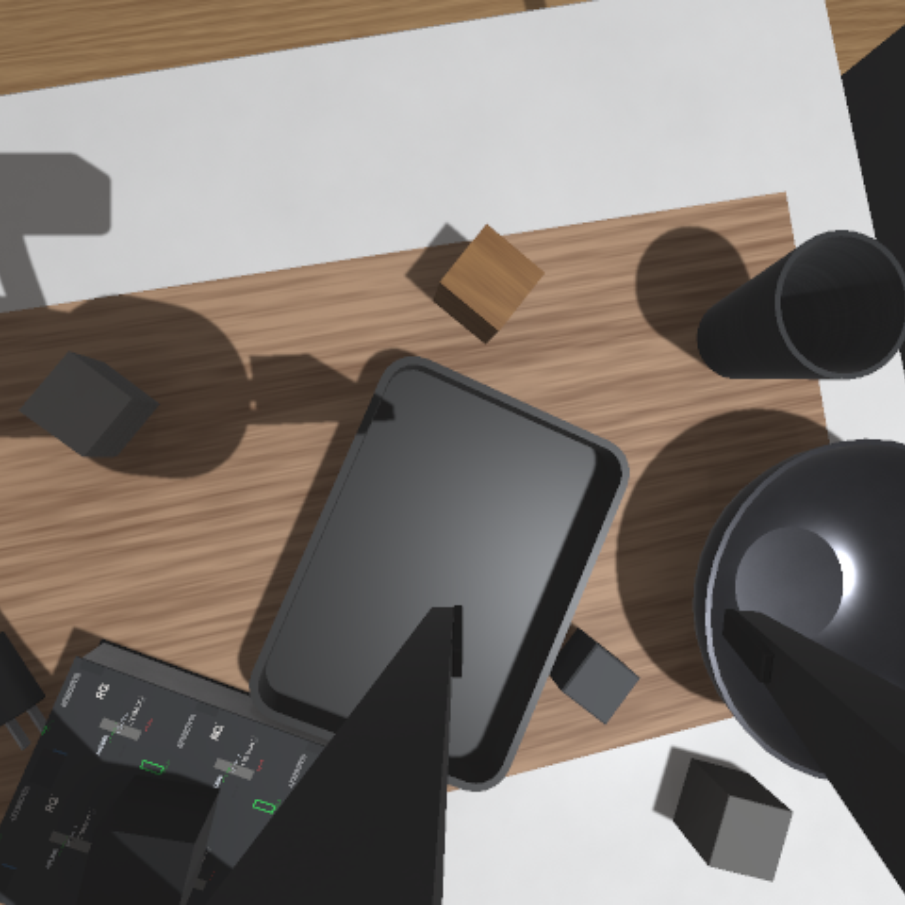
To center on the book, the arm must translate left.
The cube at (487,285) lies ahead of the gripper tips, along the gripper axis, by 188mm.
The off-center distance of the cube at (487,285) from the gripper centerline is 24mm to the left.
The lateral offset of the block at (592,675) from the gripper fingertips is 39mm to the right.
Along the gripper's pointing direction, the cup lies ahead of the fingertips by 214mm.
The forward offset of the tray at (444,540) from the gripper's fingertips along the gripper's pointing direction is 191mm.
